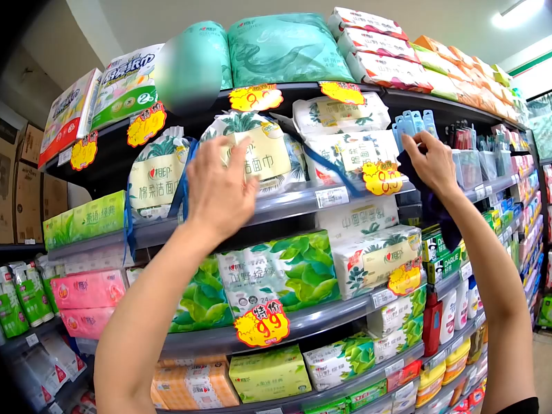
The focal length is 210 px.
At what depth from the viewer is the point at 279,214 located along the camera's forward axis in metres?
0.35

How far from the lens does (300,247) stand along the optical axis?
377mm

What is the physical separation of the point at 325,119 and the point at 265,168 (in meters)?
0.18

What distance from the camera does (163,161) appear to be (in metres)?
0.34

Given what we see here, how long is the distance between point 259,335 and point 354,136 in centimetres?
41.9

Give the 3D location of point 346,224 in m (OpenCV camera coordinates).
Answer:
(0.154, 0.038, 0.449)

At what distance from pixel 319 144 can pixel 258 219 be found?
0.605 feet

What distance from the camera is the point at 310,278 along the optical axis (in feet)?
1.23

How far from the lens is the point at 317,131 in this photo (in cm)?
40.2

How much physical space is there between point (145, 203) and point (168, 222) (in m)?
0.06

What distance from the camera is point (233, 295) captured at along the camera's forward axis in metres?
0.37

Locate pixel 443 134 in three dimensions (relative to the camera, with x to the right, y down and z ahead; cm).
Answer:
(57.1, -26.0, 53.9)

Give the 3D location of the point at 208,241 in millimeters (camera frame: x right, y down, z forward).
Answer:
(-74, 36, 221)

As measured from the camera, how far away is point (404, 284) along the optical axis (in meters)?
0.36

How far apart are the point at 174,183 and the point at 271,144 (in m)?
0.18

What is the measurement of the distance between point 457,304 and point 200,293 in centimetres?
72.8

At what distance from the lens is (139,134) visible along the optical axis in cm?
32.3

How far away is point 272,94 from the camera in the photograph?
13.90 inches
